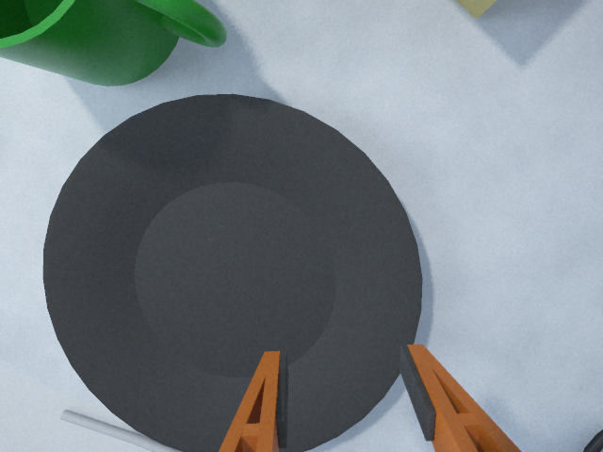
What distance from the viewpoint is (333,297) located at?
0.22 m

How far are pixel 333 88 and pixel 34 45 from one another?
0.430 ft

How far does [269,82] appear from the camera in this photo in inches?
8.23

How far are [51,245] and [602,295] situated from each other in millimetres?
305

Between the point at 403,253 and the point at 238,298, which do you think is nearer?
the point at 403,253

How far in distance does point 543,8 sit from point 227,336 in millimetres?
242

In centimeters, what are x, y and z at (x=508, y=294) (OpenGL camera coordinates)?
(11.7, -3.9, -22.1)

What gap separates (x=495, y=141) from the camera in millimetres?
207

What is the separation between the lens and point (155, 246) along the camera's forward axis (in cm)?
22.6

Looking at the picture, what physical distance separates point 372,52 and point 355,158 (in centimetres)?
5.8

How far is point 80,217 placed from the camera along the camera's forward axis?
0.21 meters

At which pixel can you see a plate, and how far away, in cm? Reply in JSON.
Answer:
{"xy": [231, 270], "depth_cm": 22.6}

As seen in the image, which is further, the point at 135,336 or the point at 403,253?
the point at 135,336

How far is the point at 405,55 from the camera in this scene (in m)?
0.20

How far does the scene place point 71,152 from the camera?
0.733ft

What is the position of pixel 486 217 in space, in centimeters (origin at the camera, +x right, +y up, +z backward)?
(10.1, 0.5, -21.4)

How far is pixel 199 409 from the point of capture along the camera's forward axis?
0.771ft
